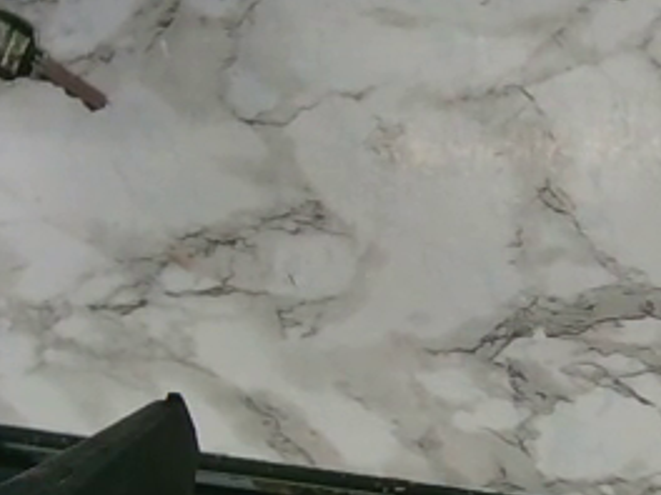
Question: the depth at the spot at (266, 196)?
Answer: Roughly 14.7 inches.

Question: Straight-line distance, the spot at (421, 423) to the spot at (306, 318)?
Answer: Roughly 2.4 inches.

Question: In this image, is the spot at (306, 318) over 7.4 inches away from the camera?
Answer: Yes.

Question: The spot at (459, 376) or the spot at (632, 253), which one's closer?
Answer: The spot at (632, 253).

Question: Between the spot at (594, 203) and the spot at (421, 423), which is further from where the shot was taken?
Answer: The spot at (421, 423).

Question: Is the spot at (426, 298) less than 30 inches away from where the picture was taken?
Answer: Yes.

